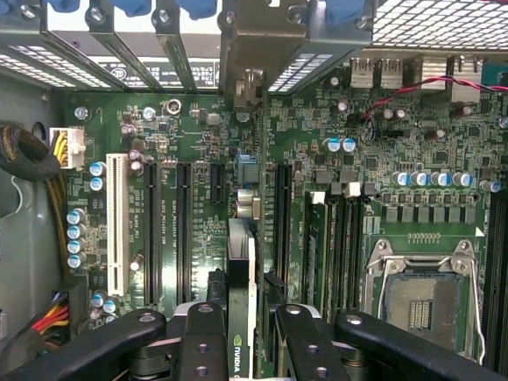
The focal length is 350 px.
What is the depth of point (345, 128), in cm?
21.8
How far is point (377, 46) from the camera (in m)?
0.179
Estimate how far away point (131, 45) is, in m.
0.123
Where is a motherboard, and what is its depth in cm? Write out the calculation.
Pixel: (363, 206)
Opposite edges: (70, 238), (488, 222)
Size in the image = sqrt((488 - 70)^2 + (238 - 222)^2) = 418 px
Real size ≈ 27.0 cm
Distance = focal length * real size / size in the image = 350 * 27.0 / 418 = 22.6 cm
